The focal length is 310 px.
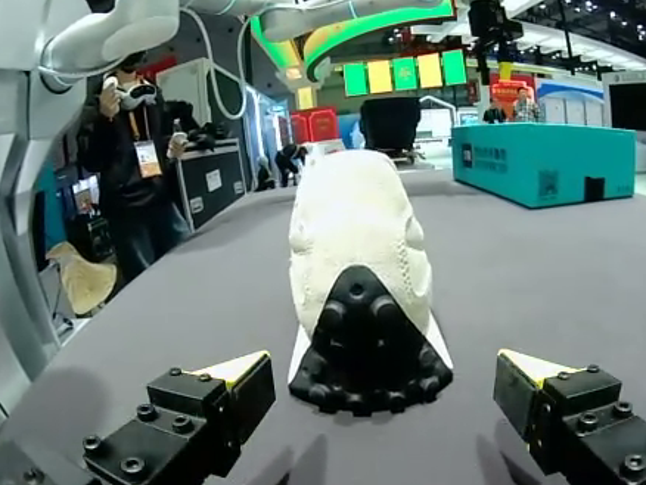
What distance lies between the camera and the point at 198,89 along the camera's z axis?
4.414 metres

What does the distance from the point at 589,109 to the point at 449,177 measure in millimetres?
8175

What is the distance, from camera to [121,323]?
27.8cm

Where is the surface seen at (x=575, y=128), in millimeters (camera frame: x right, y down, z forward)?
(402, -193, 363)

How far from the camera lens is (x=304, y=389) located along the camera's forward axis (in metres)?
0.152

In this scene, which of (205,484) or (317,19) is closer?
(205,484)

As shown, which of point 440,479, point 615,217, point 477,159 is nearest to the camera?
point 440,479

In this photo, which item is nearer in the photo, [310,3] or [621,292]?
[621,292]

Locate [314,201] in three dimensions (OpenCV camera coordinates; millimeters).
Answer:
(-4, -19, 142)

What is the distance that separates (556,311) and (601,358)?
0.197 feet

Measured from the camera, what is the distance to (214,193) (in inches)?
95.35

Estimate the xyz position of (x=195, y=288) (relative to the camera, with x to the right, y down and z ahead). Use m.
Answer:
(-0.150, 0.051, 0.340)

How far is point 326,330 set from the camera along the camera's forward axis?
4.98 inches

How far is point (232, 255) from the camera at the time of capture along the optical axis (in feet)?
1.423

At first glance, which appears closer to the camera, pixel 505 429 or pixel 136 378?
pixel 505 429

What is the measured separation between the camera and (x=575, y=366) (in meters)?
0.124

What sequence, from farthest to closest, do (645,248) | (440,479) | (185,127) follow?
(185,127) → (645,248) → (440,479)

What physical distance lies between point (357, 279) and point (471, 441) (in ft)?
0.300

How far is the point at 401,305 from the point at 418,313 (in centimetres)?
1.4

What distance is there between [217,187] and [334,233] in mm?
2543

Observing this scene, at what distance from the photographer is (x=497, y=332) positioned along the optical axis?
177 mm

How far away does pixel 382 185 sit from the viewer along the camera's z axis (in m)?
0.133

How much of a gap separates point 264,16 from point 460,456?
861 mm
